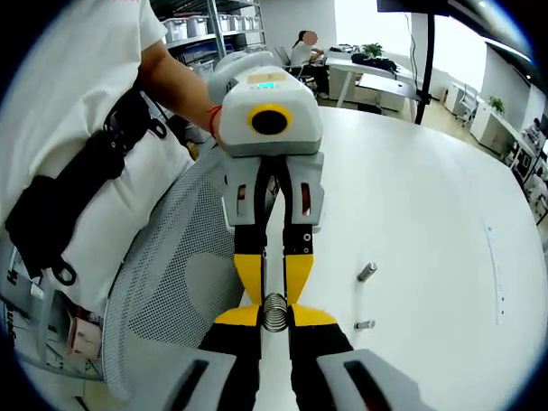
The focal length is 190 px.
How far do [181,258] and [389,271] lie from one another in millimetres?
335

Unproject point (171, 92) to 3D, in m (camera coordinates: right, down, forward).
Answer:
(-0.153, -0.170, 0.216)

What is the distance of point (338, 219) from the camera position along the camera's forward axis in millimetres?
345

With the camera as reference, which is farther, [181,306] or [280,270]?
[280,270]

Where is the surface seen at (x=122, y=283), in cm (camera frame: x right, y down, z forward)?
(-19.1, 9.3, 16.6)

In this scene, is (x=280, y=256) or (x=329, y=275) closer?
(x=329, y=275)

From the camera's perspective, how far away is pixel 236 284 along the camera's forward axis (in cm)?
31.2

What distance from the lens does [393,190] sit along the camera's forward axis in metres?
0.372

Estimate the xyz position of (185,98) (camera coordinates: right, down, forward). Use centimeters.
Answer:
(-12.5, -15.3, 21.9)

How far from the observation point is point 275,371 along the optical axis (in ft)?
0.639

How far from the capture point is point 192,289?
251mm

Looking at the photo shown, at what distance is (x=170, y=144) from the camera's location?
0.798ft

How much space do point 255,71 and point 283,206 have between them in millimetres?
288

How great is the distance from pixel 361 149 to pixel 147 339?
0.613 metres

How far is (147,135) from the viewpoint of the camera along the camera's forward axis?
0.637 feet

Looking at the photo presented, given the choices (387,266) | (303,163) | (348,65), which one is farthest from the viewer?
(348,65)

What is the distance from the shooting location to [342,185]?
1.305 feet

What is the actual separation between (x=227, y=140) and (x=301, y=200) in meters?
0.073

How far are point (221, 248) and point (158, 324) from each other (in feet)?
0.540

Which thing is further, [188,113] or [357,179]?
[357,179]

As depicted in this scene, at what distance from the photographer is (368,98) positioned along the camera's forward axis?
240.5cm

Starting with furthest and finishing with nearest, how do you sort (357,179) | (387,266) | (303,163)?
1. (357,179)
2. (387,266)
3. (303,163)

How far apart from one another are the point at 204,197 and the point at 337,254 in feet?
0.787
